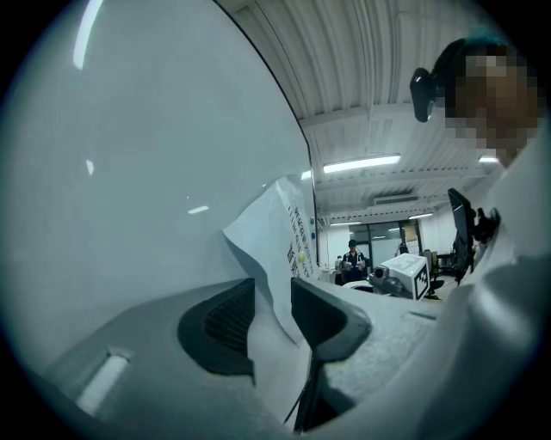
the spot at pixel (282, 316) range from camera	0.14 m
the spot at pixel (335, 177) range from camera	2.51 m
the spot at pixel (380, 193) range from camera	2.83 m
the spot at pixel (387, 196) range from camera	2.86 m
